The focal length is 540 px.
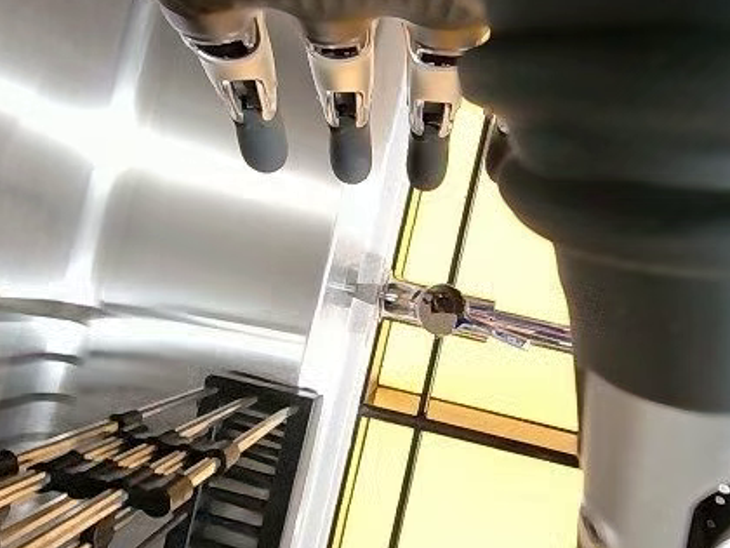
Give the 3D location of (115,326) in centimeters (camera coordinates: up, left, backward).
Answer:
(-4.2, 20.0, -44.9)

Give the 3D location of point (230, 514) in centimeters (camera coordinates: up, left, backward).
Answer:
(-19.0, 10.6, -43.3)

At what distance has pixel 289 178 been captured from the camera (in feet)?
1.493

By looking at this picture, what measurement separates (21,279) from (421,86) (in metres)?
0.367

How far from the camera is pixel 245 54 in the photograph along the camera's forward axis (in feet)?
0.432

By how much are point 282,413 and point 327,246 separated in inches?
5.50

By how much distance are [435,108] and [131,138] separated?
36.2cm

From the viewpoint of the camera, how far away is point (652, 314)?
0.059 meters

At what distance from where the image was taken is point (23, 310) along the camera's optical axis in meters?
0.410

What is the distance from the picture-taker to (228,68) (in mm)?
138

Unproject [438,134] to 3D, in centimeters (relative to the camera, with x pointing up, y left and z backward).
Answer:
(4.3, -2.3, -17.0)

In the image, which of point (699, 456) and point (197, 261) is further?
point (197, 261)

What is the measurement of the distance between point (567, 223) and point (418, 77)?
0.330 ft

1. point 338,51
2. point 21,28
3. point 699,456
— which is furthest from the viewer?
point 21,28

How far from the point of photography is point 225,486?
1.422 feet

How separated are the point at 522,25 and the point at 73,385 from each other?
1.567ft

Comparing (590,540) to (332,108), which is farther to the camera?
(332,108)

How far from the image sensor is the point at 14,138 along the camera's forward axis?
14.90 inches

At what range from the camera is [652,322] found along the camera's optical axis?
6.0 centimetres

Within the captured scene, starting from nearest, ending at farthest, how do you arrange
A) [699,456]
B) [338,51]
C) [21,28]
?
[699,456] → [338,51] → [21,28]

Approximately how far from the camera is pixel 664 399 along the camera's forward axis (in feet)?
0.205

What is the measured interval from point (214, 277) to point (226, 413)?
0.124m

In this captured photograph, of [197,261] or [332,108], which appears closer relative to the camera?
[332,108]
